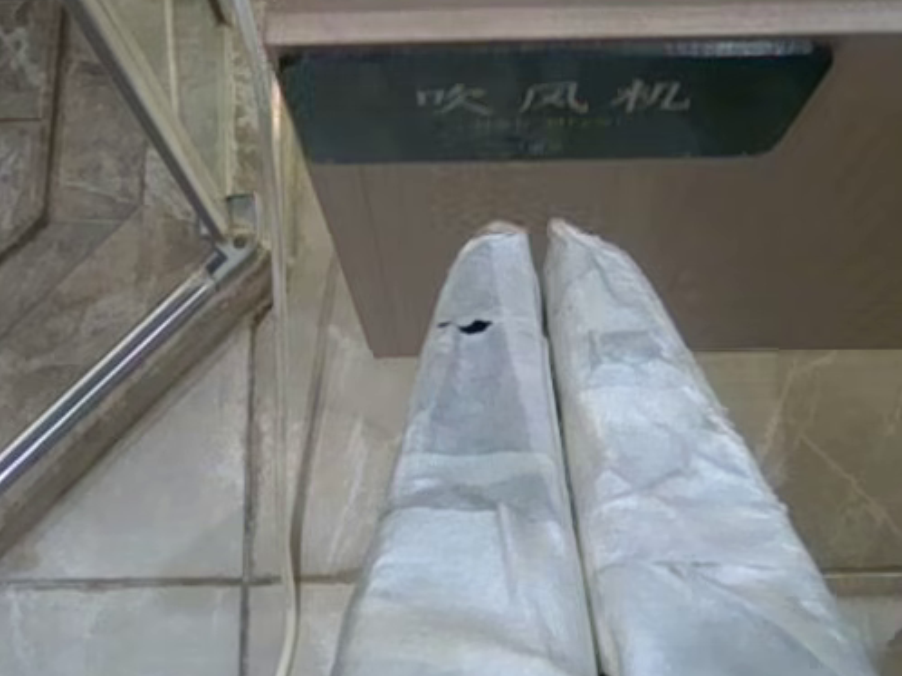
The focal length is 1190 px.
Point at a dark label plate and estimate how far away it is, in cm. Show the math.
Location: (549, 102)
Endpoints: (289, 107), (812, 97)
Size in the image = √((812 - 289)² + (107 - 97)²) = 523 px
Real size ≈ 9.5 cm
Distance = focal length · real size / size in the image = 1190 · 9.5 / 523 = 21.6 cm
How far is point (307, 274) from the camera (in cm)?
63.1
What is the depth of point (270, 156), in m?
0.581
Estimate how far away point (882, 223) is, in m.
0.262
